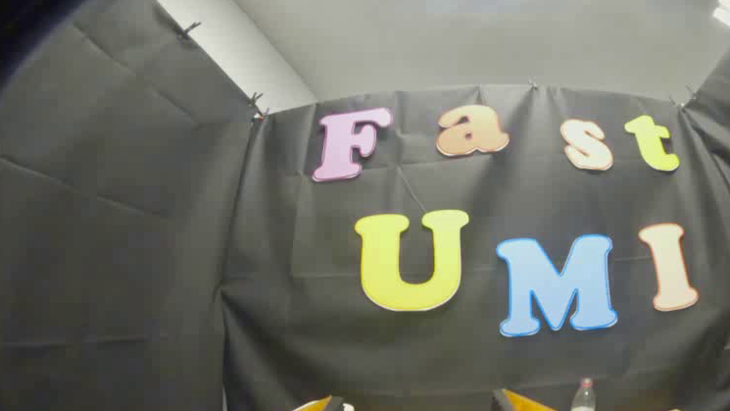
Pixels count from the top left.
Query: Measured from the camera, is the surface at x=282, y=191 farther than the surface at x=168, y=269? (yes/no)
Result: yes
